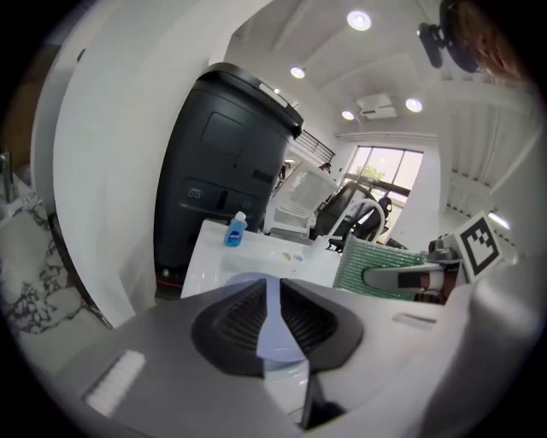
1. Can you tell me whether the spot at pixel (290, 109) or the plate at pixel (273, 332) is closer to the camera?
[A] the spot at pixel (290, 109)
[B] the plate at pixel (273, 332)
B
2. Is it the case that the spot at pixel (253, 271) lies farther from the camera than the spot at pixel (279, 198)?
[A] Yes
[B] No
B
3. Checking: how far is the plate at pixel (273, 332) from the spot at pixel (279, 198)?
[A] 2.440 metres
[B] 0.404 metres
[C] 0.735 metres
[D] 1.339 metres
C
4. Please report the distance between the lens and the spot at pixel (267, 97).
[A] 2.598 metres
[B] 0.368 metres
[C] 1.355 metres
[D] 0.706 metres
B
